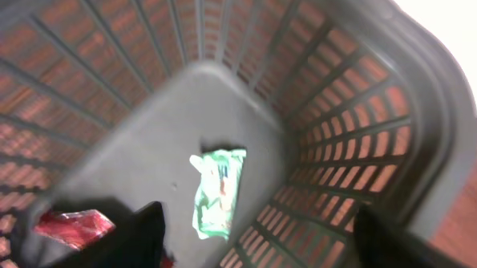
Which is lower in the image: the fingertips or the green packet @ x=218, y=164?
In the image, the fingertips appear lower than the green packet @ x=218, y=164.
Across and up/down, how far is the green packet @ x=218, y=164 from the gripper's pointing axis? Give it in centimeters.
It's 5.2 cm left and 12.6 cm down in the gripper's frame.
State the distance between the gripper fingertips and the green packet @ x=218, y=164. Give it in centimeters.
Around 25.3 cm, I'd say.
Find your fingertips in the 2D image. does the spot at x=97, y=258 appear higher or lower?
In the 2D image, the spot at x=97, y=258 appears lower than the fingertips.
